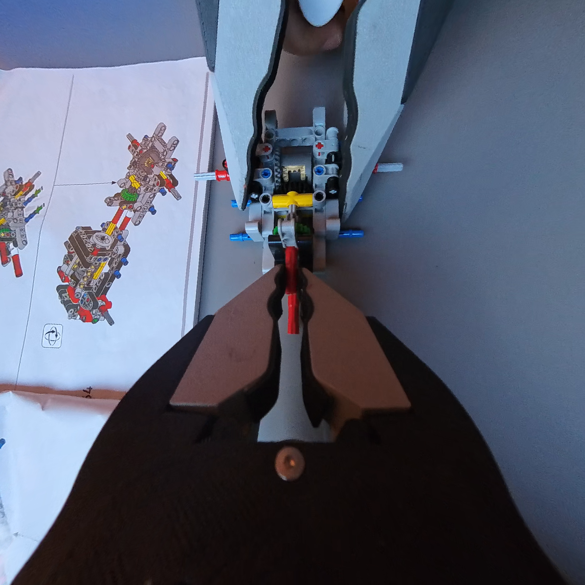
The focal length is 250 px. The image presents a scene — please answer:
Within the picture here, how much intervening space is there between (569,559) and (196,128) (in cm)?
34.4

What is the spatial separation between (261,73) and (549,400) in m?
0.23

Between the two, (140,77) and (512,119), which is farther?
(140,77)

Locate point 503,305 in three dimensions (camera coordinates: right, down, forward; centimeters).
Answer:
(12.7, 0.8, 14.8)

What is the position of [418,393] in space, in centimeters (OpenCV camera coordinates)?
(3.5, 2.8, 6.8)

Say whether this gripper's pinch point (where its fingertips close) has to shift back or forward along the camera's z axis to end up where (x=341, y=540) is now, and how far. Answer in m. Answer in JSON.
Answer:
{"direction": "back", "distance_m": 0.112}

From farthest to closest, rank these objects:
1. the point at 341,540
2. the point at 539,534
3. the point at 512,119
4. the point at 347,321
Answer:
the point at 512,119
the point at 539,534
the point at 347,321
the point at 341,540

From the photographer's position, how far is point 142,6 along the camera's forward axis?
0.21m

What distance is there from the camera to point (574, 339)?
14.1cm

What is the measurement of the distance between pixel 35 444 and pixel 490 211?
0.32 meters

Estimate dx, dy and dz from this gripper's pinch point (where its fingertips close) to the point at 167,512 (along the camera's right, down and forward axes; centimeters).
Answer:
(-2.2, 5.4, -10.9)

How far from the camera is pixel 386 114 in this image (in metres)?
0.12

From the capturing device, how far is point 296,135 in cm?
15.6

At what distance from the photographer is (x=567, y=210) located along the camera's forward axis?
15.2cm

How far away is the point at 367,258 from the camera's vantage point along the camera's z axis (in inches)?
6.32

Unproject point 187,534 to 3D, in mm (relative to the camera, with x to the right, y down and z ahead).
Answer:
(-18, 40, 41)

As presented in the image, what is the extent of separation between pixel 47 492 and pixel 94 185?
0.21 m

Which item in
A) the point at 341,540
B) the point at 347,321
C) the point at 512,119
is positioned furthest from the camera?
the point at 512,119

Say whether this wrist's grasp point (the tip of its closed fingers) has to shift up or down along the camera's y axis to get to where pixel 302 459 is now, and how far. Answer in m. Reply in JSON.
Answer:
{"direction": "down", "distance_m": 0.050}

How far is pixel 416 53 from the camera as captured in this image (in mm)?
105

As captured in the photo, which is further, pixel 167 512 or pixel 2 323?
pixel 2 323

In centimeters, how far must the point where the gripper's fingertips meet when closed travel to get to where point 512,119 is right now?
17.8

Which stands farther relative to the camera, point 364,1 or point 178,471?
point 364,1

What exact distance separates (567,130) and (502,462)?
0.21 metres

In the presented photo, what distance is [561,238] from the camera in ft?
0.49

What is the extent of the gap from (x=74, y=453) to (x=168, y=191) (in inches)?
7.00

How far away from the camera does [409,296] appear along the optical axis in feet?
0.51
